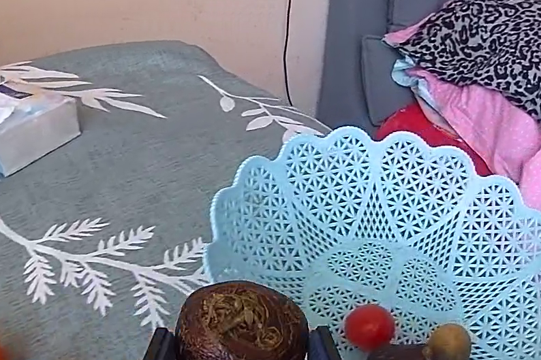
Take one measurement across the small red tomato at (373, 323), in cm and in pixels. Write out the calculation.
Physical size: about 2.6 cm
Edge pixels: (352, 345), (387, 310)
Apparent size = sqrt((387 - 352)^2 + (345 - 310)^2) = 49 px
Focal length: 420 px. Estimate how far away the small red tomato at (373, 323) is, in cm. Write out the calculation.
Distance = focal length * physical size / apparent size = 420 * 2.6 / 49 = 22.3 cm
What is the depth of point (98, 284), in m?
0.247
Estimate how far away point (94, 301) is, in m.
0.236
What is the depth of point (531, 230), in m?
0.225
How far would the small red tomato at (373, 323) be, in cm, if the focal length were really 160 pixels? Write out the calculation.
Distance = focal length * physical size / apparent size = 160 * 2.6 / 49 = 8.5 cm
